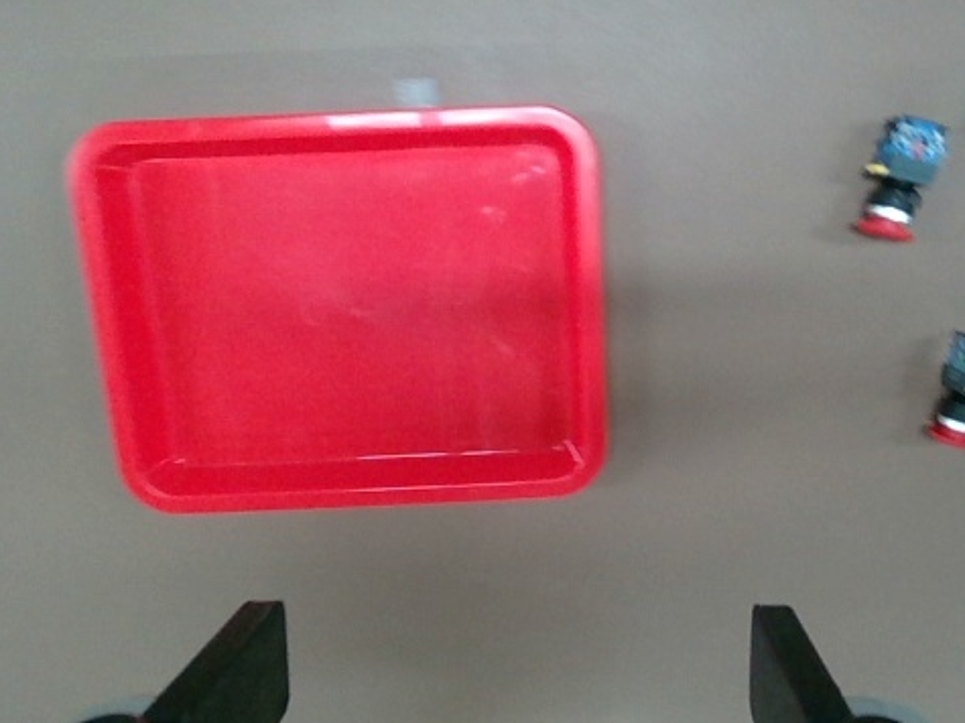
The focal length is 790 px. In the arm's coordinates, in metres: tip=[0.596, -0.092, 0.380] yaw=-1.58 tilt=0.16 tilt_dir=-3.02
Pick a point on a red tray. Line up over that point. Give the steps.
Red tray: at (350, 313)
Where the gripper would land: (542, 276)
Error right in the picture ≈ -0.133 m
Error up in the picture ≈ -0.021 m
Picture right, in the arm's axes = (cos(yaw), sin(yaw)) = (cos(-1.58), sin(-1.58)) = (-0.009, -1.000)
Picture up, in the arm's axes = (-sin(yaw), cos(yaw)) = (1.000, -0.009)
Move = error right × picture right + error up × picture up = -0.133 × (-0.009, -1.000) + (-0.021) × (1.000, -0.009) = (-0.020, 0.133) m
Goal = tip + move = (0.596, -0.092) + (-0.020, 0.133) = (0.576, 0.041) m
Length of the move = √((-0.020)² + 0.133²) = 0.134 m
Lined up before the move (within 0.02 m)? 0.134 ≥ 0.02, so no
